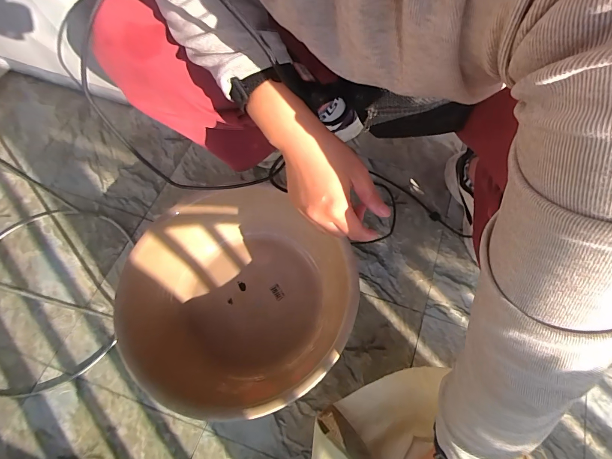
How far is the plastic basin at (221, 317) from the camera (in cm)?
57.2
